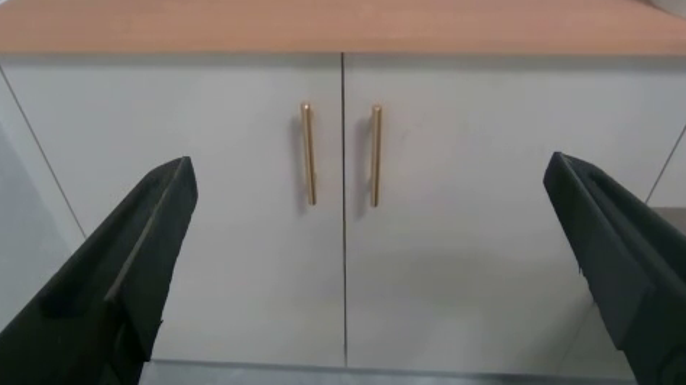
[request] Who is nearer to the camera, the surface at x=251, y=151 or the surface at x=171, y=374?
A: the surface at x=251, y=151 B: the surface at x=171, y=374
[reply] A: the surface at x=251, y=151
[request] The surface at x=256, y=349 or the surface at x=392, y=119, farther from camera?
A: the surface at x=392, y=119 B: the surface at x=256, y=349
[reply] B: the surface at x=256, y=349
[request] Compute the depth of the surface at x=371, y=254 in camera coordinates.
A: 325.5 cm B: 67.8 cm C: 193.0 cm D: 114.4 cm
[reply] B: 67.8 cm
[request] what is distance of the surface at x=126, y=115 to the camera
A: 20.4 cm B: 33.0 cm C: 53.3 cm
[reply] C: 53.3 cm
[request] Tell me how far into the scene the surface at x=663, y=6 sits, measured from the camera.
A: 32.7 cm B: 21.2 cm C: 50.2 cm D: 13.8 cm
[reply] C: 50.2 cm
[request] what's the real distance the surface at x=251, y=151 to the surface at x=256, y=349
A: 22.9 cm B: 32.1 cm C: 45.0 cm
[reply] C: 45.0 cm
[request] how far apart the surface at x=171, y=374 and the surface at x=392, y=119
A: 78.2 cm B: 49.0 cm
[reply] A: 78.2 cm
